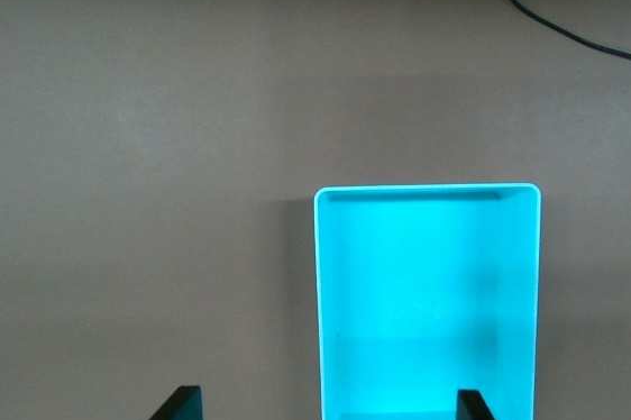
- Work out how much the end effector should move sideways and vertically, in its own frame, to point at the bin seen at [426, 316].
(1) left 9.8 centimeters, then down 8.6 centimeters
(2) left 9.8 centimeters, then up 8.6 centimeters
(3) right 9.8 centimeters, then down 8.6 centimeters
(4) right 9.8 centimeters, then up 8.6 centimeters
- 3
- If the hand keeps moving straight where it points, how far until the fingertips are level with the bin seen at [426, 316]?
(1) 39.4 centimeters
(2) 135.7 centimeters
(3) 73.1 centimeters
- 1
